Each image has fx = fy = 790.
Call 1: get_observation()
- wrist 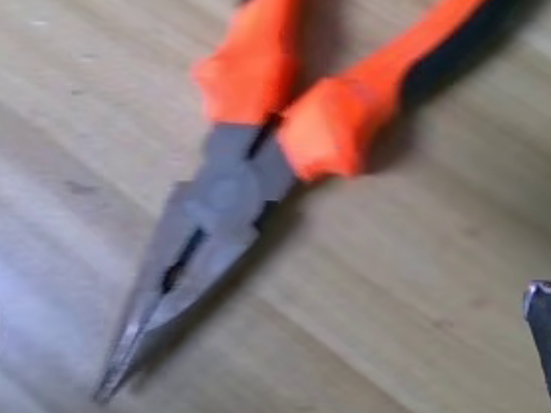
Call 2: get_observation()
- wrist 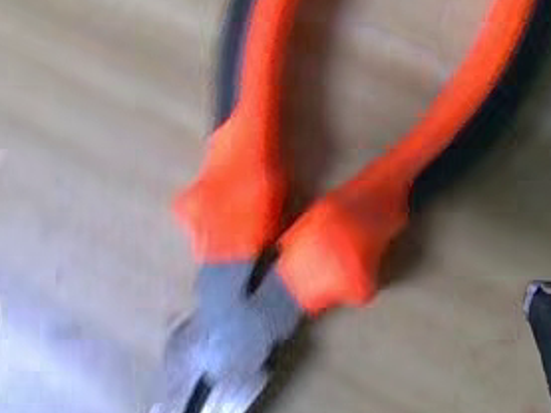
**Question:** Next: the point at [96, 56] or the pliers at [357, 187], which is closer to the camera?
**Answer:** The pliers at [357, 187].

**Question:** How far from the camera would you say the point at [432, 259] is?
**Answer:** Around 161 millimetres.

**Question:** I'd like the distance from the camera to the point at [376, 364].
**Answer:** Around 163 millimetres.

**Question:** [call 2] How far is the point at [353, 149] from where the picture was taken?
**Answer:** Around 163 millimetres.

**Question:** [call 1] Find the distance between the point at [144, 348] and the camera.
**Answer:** Around 184 millimetres.

